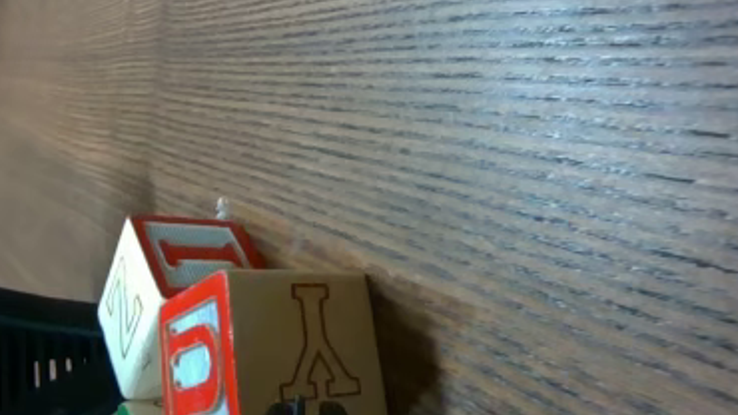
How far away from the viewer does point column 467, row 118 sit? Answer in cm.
I'd estimate 10.6 cm.
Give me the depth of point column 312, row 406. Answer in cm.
Close to 10.5 cm.
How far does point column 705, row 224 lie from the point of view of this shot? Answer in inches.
About 3.1 in.
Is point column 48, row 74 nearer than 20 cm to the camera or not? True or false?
False
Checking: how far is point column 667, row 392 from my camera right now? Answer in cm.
The camera is 8.0 cm from point column 667, row 392.
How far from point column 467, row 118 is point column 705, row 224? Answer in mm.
That's roughly 40 mm.
